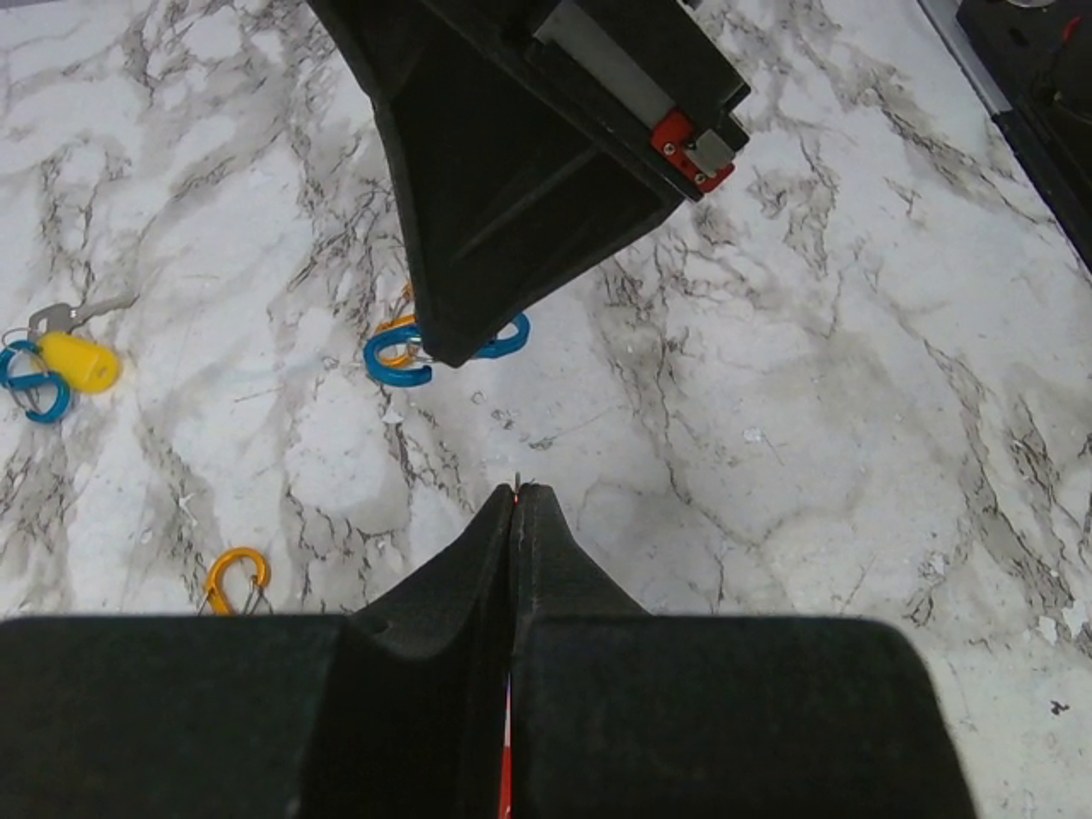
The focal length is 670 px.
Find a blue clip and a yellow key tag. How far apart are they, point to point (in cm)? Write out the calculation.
Blue clip: pixel (31, 383), depth ≈ 30.2 cm
Yellow key tag: pixel (86, 365), depth ≈ 30.4 cm
Offset in the image plane ≈ 2.5 cm
Depth offset = 30.4 - 30.2 = 0.2 cm
Straight-line distance = sqrt(offset in the image plane^2 + depth offset^2) = sqrt(2.5^2 + 0.2^2) = 2.5 cm
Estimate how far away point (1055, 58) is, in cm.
32.5
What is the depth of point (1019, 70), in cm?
34.5
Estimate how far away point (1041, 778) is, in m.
0.205
